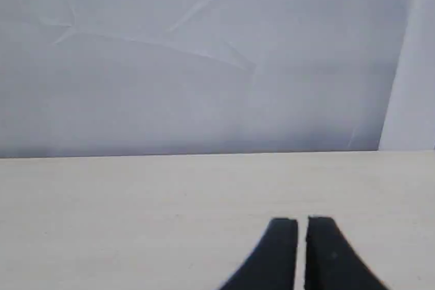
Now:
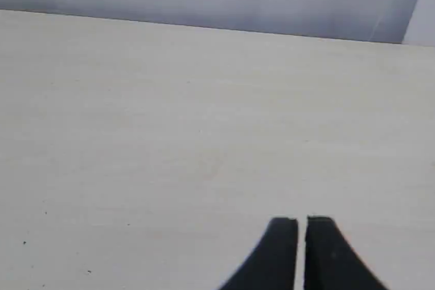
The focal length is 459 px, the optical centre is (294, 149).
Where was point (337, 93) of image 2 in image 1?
[321, 209]
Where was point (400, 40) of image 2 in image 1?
[376, 147]
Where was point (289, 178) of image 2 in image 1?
out of view
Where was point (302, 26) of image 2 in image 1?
[284, 143]
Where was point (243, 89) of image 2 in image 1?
[232, 215]
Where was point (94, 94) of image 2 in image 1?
[90, 238]
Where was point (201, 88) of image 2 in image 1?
[192, 219]
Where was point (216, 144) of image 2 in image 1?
[209, 278]
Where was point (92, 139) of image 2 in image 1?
[89, 287]
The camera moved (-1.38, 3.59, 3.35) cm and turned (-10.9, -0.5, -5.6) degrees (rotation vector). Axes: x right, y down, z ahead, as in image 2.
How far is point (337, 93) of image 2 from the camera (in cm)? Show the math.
Same point in image 1: (321, 209)
Lens distortion: small
Without the rotation = (321, 209) rotated by (10.9, 0.5, 5.6) degrees = (323, 124)
Disparity in y = 124 - 93 = 31 px
Pixels from centre = 124 - 149 = -25 px
Depth = (focal length * move down - pixels from centre * move ahead) / disparity = (459 * 3.59 - (-25) * 3.35) / 31 = (1647.81 - (-83.75)) / 31 = 1731.56 / 31 = 55.9 cm
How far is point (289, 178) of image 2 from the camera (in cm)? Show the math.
Same point in image 1: out of view, so can't triangulate
Depth by eye: about 41.2 cm
